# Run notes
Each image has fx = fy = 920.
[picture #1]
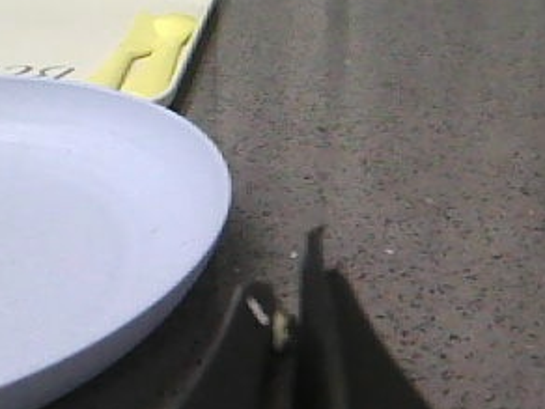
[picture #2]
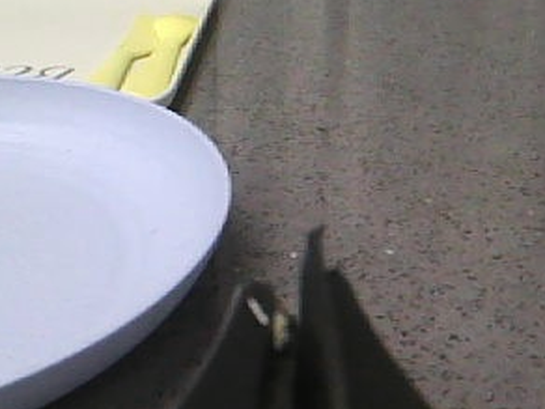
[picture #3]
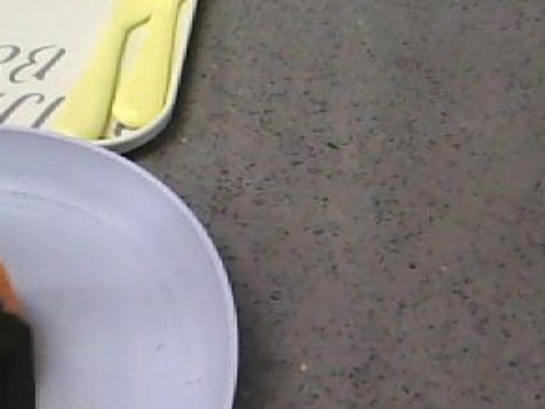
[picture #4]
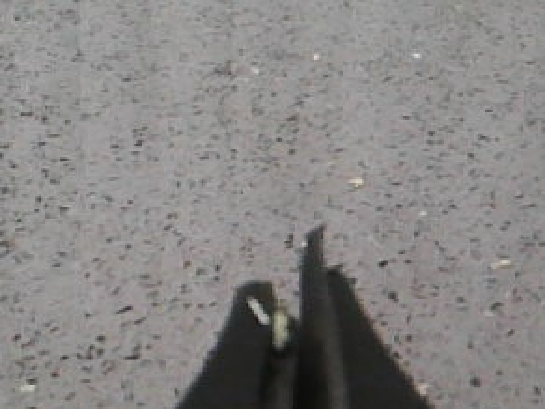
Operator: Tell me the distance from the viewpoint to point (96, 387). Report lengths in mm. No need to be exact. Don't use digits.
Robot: One hundred ninety-two millimetres.
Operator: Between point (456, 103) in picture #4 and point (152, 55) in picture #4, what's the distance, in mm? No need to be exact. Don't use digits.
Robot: One hundred millimetres.
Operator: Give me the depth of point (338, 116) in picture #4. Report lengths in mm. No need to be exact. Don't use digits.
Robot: Two hundred seventy-five millimetres.
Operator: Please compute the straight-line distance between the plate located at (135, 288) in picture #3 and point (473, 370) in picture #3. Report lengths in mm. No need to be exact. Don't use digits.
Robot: One hundred twenty-two millimetres.
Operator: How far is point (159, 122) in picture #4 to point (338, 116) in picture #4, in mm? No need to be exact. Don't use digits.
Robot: Fifty-three millimetres.
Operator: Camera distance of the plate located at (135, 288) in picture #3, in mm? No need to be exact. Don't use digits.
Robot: Three hundred thirty-eight millimetres.
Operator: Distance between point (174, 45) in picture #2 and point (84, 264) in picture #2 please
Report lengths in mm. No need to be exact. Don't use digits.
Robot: Two hundred twenty-six millimetres.
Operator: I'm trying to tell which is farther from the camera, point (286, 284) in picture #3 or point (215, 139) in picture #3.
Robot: Point (215, 139) in picture #3.
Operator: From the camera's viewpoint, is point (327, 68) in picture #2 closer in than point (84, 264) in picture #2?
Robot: No.
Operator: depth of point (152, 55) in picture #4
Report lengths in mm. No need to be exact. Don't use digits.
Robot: Three hundred one millimetres.
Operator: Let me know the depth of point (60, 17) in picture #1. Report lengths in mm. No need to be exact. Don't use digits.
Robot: Five hundred seventy-two millimetres.
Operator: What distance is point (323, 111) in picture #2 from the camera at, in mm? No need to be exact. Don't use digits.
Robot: Four hundred forty-seven millimetres.
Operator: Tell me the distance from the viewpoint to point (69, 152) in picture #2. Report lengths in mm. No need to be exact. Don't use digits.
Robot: Three hundred seventy-five millimetres.
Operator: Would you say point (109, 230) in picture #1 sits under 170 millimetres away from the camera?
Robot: No.
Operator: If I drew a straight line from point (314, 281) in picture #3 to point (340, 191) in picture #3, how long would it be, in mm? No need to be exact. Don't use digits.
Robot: Forty-nine millimetres.
